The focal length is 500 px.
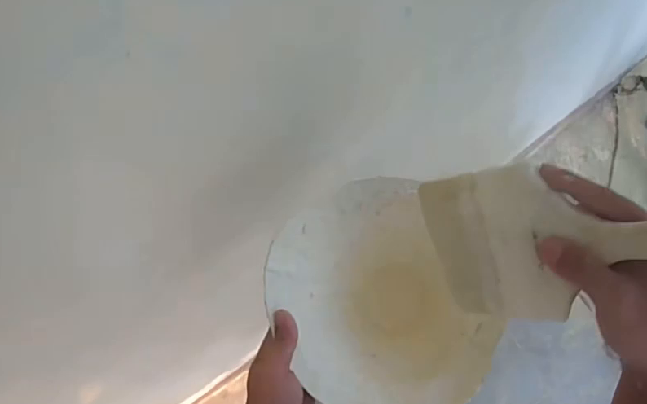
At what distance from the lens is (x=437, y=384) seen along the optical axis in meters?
0.415

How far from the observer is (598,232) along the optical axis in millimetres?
245

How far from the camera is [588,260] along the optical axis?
0.249 metres

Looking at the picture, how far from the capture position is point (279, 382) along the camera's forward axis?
0.381 meters

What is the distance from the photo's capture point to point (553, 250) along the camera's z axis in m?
0.259

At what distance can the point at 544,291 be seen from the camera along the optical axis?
0.280 metres

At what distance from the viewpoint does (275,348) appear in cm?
39.1
